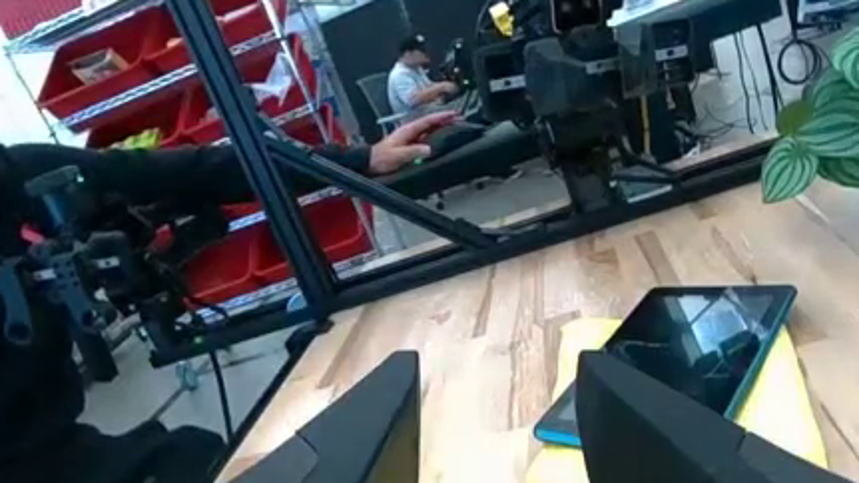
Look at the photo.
how much to move the arm left or right and up or down so it lines up with the yellow microfiber cloth near (x=776, y=412)
(Unit: millimetres) Answer in JSON. Use signs: + is right and up.
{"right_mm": 166, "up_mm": -136}
After a 100mm push forward along its pointing axis, is the end effector still shy of the yellow microfiber cloth near (x=776, y=412)? Answer in JSON.
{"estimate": true}
Question for the scene: gripper goes 200mm ahead in its facing direction — is the tablet near (x=696, y=336) still beyond it? Answer in JSON.
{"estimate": true}
am i left of the tablet near (x=696, y=336)
Answer in JSON.
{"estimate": true}
